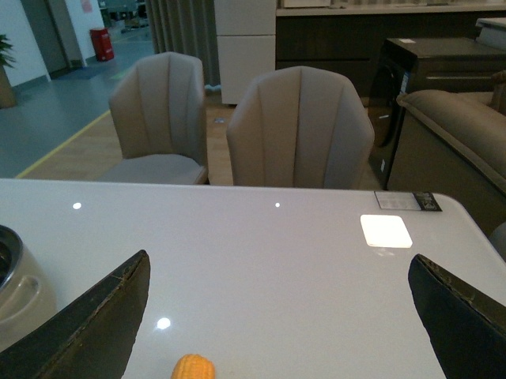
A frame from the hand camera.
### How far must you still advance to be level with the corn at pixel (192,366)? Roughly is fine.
13 centimetres

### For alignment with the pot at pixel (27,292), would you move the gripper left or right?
left

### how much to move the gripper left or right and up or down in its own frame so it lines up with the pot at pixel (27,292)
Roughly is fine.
left 29 centimetres, then down 23 centimetres

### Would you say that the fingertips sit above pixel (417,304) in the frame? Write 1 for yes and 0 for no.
1

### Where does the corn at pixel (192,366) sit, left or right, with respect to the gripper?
left

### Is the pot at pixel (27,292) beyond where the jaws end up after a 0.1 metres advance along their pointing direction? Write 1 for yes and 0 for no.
1

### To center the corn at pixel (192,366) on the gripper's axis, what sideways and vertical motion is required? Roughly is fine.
left 8 centimetres, then down 28 centimetres

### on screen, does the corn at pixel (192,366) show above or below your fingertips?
below

